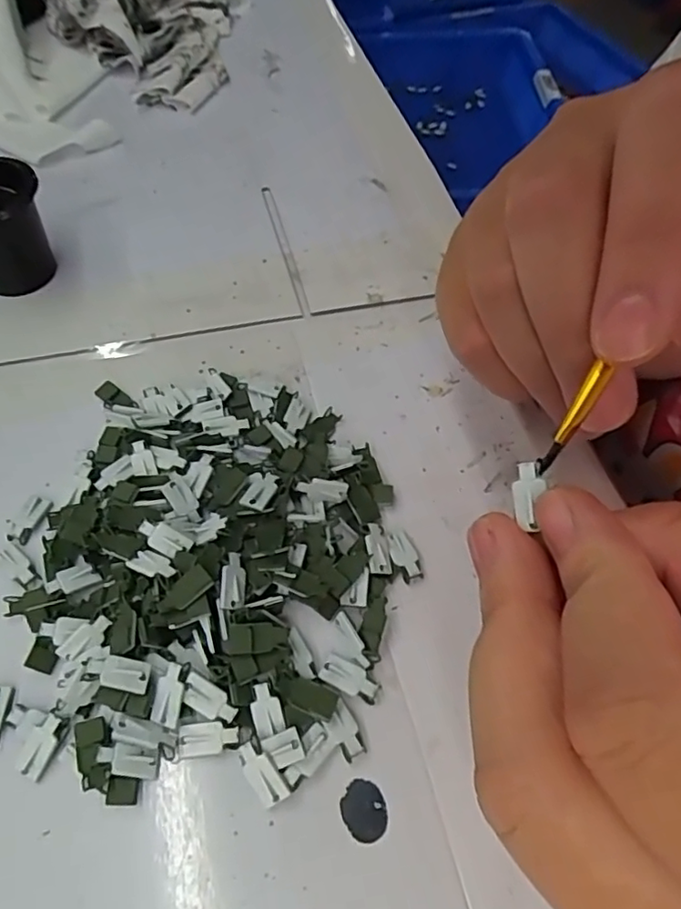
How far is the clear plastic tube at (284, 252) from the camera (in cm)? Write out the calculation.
Edge pixels: (265, 186), (308, 318)
Actual span ≈ 5.4 cm
Apparent span = √((308 - 265)² + (318 - 186)²) = 139 px
Focal length ≈ 590 px
Distance from the camera = focal length · actual span / apparent span = 590 · 5.4 / 139 = 22.9 cm
